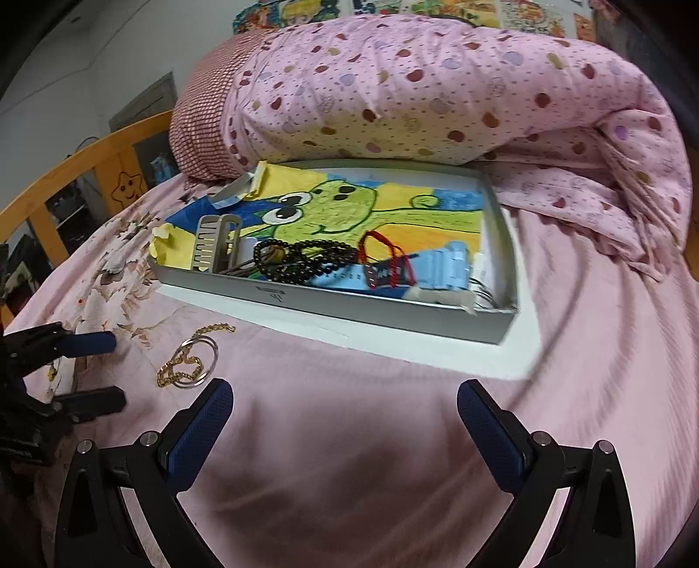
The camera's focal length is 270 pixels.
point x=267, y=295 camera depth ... 19.4 cm
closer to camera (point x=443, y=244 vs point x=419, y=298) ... point x=419, y=298
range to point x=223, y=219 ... 20.0 cm
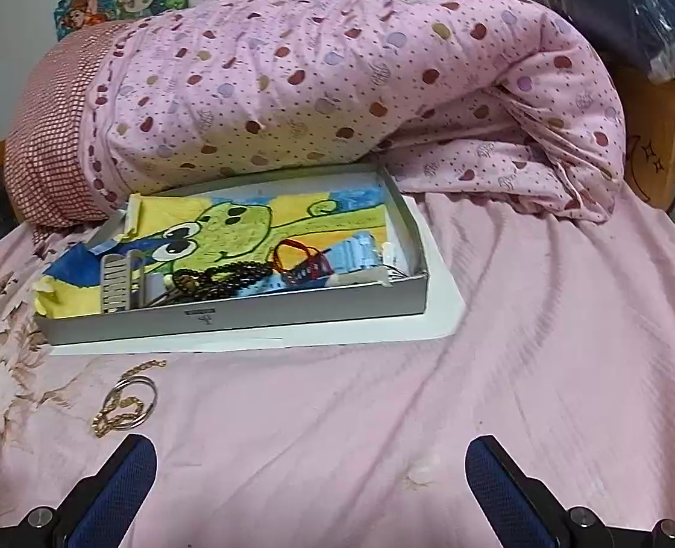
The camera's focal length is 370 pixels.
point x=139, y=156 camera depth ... 39.3 cm
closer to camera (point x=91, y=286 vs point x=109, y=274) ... point x=109, y=274
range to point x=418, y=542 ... 12.7 cm
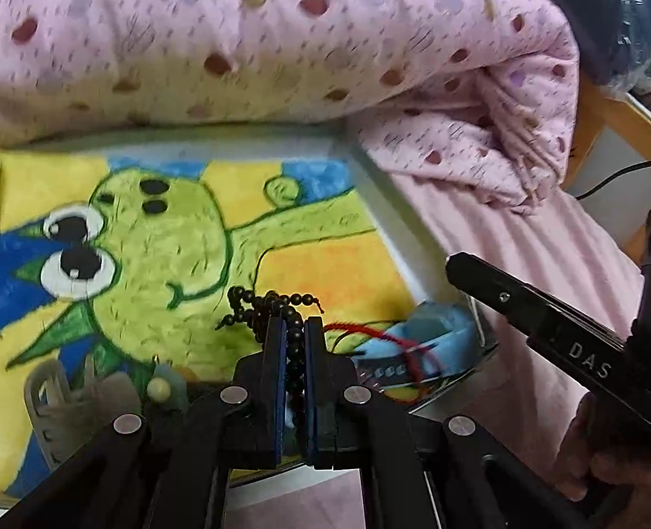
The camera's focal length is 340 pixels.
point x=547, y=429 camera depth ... 18.9 cm
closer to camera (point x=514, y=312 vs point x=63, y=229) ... point x=514, y=312
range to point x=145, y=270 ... 19.4 cm
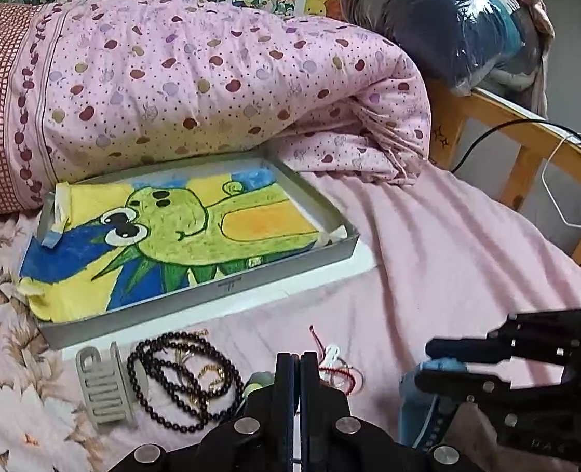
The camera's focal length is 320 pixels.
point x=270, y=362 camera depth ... 24.4 cm
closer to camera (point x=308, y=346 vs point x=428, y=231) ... point x=308, y=346
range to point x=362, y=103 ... 51.4 cm
